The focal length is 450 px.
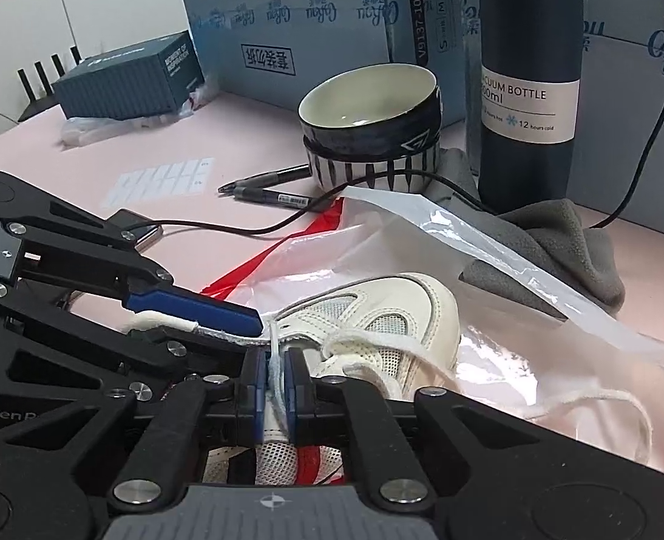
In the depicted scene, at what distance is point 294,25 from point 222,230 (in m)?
0.28

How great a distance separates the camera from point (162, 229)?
0.37m

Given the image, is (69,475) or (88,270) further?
(88,270)

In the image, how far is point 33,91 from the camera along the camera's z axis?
1488 millimetres

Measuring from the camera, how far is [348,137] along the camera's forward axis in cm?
31.1

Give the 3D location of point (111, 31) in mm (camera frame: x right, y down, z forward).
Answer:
(-978, -1096, 1683)

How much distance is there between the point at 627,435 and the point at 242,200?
349 millimetres

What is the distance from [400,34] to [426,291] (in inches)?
11.02

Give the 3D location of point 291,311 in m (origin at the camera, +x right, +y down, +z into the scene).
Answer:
(-0.019, 0.019, 0.209)

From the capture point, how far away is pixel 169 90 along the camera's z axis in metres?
0.59

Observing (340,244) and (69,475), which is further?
(340,244)

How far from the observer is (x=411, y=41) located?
389mm

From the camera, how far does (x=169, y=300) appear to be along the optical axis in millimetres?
169

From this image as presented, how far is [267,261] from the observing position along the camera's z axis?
0.28 meters

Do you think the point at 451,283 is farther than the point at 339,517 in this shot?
Yes

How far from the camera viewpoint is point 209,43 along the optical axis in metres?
0.66

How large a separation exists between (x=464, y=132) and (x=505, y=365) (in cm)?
30.8

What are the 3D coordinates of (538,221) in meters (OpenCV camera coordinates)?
(0.123, -0.027, 0.249)

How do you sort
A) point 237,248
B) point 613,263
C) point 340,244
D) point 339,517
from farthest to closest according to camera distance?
point 237,248, point 340,244, point 613,263, point 339,517

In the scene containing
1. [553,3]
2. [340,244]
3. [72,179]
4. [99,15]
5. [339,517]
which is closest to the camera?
[339,517]

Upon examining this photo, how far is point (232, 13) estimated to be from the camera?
0.56 m

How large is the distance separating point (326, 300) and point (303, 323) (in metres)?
0.02

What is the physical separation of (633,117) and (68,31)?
2072 millimetres
